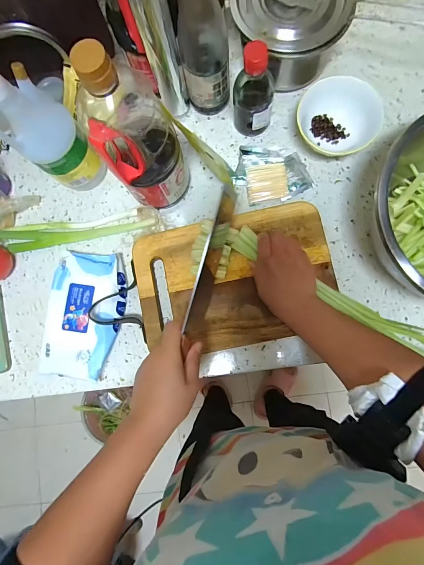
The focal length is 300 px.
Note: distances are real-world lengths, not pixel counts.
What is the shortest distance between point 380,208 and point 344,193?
13.7 centimetres

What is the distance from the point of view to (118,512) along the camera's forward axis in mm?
290

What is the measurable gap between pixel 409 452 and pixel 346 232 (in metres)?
0.324

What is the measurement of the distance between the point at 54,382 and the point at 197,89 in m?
0.518

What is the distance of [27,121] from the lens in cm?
39.0

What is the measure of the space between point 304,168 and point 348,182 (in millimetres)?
74

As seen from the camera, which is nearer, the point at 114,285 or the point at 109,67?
the point at 109,67

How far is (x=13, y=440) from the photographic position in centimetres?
164.2

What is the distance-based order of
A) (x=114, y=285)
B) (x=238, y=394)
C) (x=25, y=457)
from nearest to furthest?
1. (x=114, y=285)
2. (x=238, y=394)
3. (x=25, y=457)

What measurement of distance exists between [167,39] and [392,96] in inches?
14.83

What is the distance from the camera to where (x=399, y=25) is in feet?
1.695

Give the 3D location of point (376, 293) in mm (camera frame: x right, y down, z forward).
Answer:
(257, 17, 475)

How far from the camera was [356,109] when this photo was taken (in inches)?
18.56

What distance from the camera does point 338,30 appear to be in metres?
0.429

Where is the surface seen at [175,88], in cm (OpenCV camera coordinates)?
(-5.6, -30.0, 47.0)

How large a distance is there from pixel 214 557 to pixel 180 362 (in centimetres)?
17.3

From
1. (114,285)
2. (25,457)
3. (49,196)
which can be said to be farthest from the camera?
(25,457)

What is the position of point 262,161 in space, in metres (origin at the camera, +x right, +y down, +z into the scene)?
(0.083, -0.198, 0.501)

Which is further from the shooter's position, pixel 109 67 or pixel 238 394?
pixel 238 394

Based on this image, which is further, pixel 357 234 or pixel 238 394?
pixel 238 394

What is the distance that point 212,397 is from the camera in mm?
1103

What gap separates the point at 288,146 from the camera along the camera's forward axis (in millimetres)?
510

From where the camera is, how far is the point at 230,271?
0.472 metres
